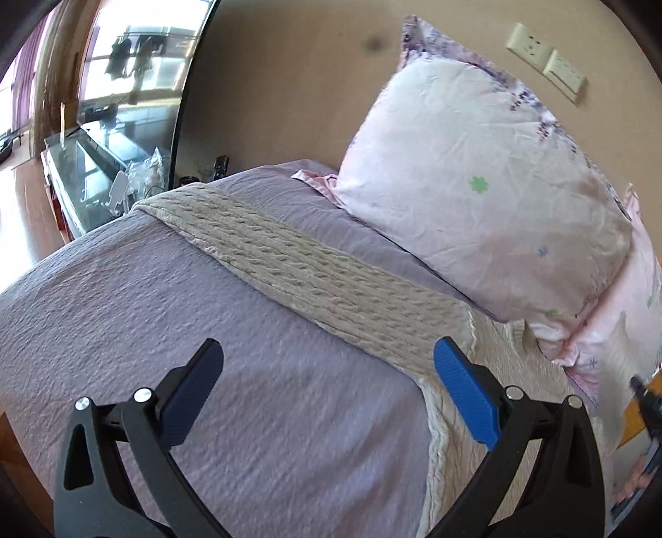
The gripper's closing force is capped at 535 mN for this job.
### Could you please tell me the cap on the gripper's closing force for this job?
535 mN

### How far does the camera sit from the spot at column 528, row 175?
roughly 24.0 cm

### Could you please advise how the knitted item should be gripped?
Gently, without snagging the knit

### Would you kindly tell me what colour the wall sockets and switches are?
White or off-white

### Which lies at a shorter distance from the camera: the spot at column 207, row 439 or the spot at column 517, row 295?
the spot at column 207, row 439

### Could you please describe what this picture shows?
Two dark gripper jaws with blue pads are over a bed with a lilac cover, a beige cable-knit item and pale floral pillows, with a glass-topped surface and a bright window in the background.

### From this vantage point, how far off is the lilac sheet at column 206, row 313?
roughly 17.3 cm

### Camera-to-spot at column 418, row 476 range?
roughly 14.0 cm

